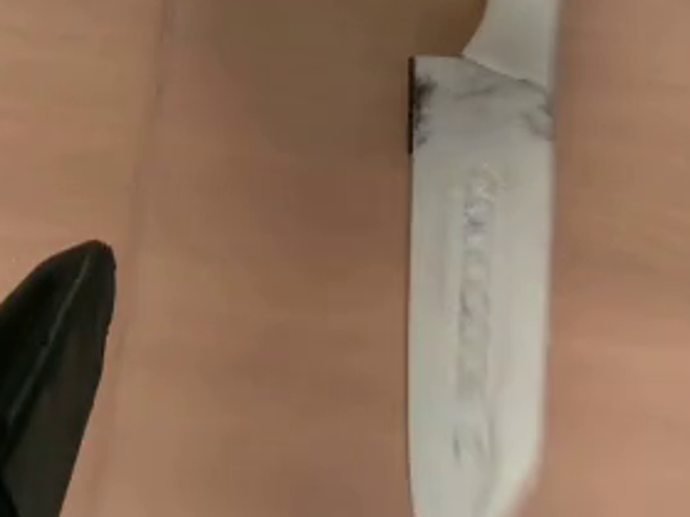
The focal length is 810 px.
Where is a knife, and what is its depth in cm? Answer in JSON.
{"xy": [473, 317], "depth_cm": 26.0}
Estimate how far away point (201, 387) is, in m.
0.268
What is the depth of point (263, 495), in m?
0.265
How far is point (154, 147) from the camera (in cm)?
27.6
